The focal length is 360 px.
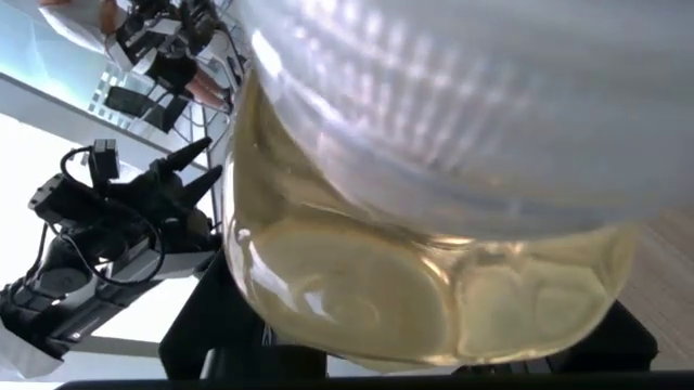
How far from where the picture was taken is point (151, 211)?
1.595ft

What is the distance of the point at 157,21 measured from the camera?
64.65 inches

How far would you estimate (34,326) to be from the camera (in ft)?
1.74

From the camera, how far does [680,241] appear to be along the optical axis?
0.31m

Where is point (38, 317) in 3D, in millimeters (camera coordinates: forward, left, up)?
(524, 465, -193)

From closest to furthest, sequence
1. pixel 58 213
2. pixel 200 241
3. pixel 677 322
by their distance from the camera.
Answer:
1. pixel 677 322
2. pixel 58 213
3. pixel 200 241

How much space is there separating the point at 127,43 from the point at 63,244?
150.8 cm

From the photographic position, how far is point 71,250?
464 mm

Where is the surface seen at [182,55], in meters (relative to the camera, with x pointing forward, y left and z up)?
(1.837, 0.857, 0.708)

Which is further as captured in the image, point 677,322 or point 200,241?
point 200,241

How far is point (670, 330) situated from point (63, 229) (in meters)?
0.66

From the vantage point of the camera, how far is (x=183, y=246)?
0.52 m

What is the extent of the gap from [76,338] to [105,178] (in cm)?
29.4

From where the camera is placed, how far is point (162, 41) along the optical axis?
1.74 meters

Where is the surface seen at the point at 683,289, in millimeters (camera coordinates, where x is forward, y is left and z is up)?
(294, -284, -84)

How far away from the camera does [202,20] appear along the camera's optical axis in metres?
1.84

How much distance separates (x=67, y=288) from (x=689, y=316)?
70.8 cm

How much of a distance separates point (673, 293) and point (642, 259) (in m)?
0.03

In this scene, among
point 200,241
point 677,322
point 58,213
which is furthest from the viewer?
point 200,241

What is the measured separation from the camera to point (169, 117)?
407.4 centimetres

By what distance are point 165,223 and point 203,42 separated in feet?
5.53

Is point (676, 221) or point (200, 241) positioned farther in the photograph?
point (200, 241)

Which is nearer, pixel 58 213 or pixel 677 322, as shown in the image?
pixel 677 322
